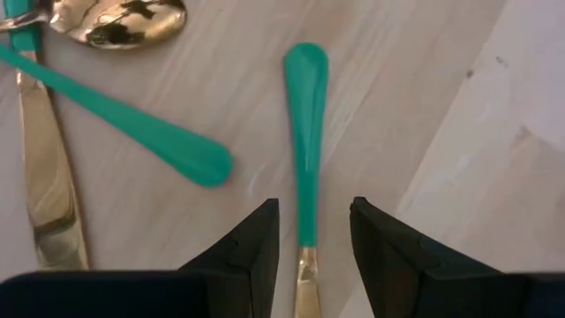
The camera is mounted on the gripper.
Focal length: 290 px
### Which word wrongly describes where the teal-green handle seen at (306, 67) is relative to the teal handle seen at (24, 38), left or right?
Left

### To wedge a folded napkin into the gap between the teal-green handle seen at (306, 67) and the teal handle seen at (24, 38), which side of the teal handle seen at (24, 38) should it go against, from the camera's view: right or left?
Right

